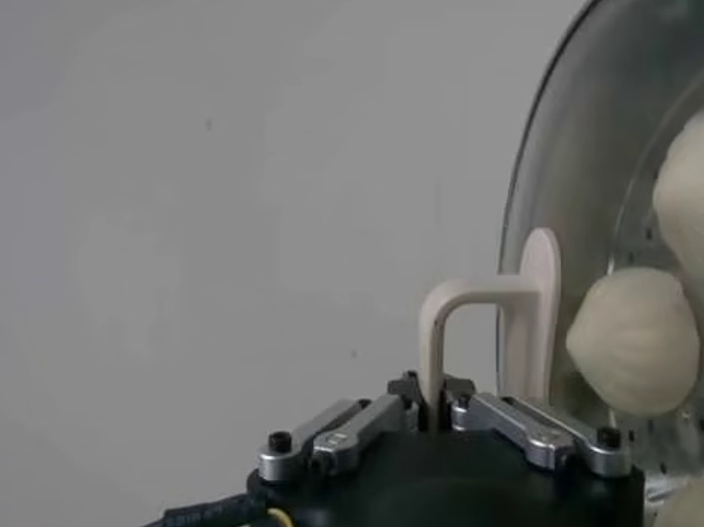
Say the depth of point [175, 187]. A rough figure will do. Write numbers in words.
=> twenty inches
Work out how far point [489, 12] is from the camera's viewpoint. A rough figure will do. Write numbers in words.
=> eighteen inches
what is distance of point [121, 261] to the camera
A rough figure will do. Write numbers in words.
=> twenty inches
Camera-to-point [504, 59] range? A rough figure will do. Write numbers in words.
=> eighteen inches
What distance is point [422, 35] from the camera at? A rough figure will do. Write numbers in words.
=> eighteen inches
